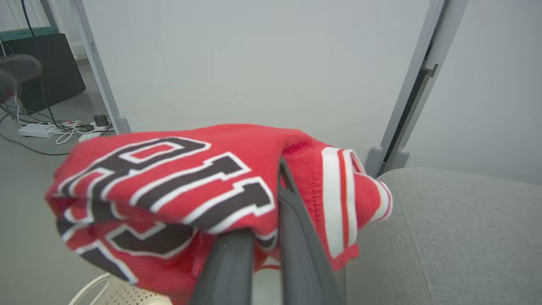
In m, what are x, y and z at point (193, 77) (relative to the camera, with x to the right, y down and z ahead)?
(-0.240, -0.231, 0.651)

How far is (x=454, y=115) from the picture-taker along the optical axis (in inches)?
22.06

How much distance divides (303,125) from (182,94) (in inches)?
16.38

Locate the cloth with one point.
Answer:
(169, 178)

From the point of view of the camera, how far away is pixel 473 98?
525mm

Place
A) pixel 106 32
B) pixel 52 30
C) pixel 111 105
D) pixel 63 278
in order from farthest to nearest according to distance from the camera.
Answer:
pixel 52 30 > pixel 111 105 > pixel 106 32 > pixel 63 278

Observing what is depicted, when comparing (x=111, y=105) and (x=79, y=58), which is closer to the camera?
(x=111, y=105)

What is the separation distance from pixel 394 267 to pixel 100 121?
4.841 feet

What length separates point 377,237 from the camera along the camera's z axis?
0.335m

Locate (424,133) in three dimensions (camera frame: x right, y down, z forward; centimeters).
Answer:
(46.6, -5.2, 60.8)

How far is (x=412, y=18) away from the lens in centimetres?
46.5

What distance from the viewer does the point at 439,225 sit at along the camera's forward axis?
11.10 inches

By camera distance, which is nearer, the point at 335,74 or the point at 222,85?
the point at 335,74

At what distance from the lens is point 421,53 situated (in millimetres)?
499

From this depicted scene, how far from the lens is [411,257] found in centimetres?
26.4

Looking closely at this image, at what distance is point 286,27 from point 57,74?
1905 millimetres

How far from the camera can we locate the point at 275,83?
61.3 cm

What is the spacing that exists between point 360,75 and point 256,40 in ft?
0.977
